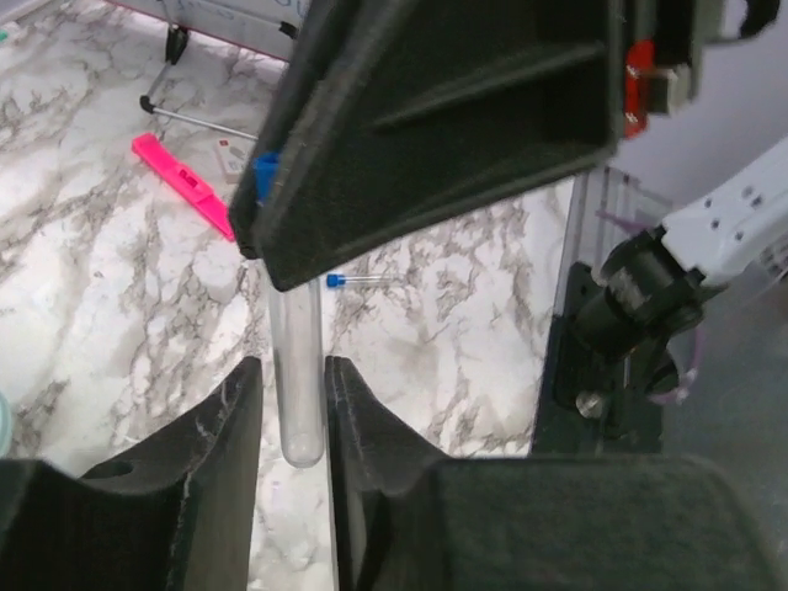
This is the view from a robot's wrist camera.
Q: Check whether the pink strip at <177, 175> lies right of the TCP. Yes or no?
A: No
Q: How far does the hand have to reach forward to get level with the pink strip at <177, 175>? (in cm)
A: 37.1
